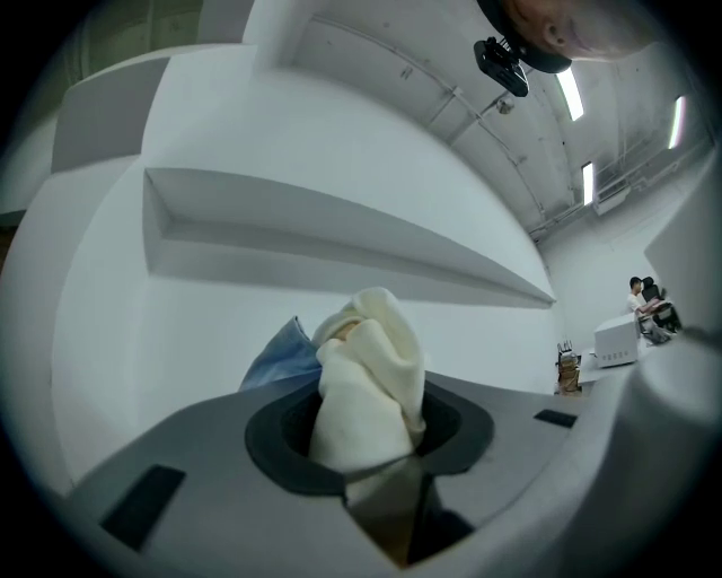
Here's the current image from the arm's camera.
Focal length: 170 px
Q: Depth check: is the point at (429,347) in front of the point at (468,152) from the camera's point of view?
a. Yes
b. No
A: a.
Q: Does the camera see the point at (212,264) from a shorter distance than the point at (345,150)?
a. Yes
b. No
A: a.
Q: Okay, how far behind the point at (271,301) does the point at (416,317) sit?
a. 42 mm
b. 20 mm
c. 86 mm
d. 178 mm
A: d.
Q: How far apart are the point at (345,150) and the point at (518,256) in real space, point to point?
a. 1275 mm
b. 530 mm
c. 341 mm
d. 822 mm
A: a.
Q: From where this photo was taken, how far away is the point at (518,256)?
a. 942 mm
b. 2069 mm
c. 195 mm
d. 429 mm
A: a.
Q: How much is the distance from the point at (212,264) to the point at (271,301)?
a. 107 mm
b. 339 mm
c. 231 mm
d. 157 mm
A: d.
